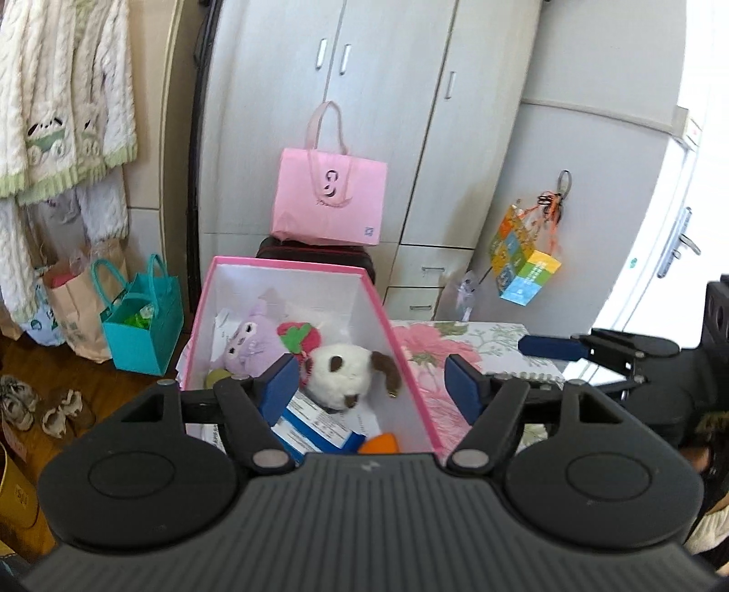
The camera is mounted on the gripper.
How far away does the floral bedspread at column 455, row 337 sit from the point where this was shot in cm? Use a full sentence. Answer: The estimated depth of the floral bedspread at column 455, row 337 from the camera is 56.2 cm.
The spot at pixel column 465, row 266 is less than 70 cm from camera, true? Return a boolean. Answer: false
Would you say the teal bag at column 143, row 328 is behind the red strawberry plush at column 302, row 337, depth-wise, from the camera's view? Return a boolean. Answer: true
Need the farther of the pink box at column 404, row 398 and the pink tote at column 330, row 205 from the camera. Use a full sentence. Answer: Of the pair the pink box at column 404, row 398 and the pink tote at column 330, row 205, the one farther out is the pink tote.
